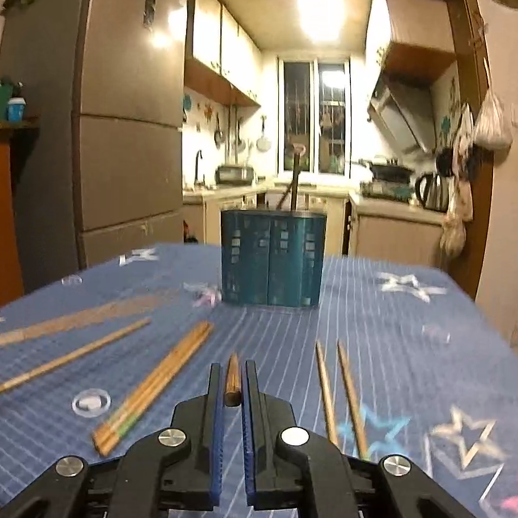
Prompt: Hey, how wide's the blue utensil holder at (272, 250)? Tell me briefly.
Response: The blue utensil holder at (272, 250): about 14.4 cm.

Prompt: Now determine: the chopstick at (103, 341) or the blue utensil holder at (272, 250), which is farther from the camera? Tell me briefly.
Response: It would be the blue utensil holder.

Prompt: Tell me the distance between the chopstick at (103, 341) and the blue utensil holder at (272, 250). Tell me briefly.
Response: Close to 24.9 cm.

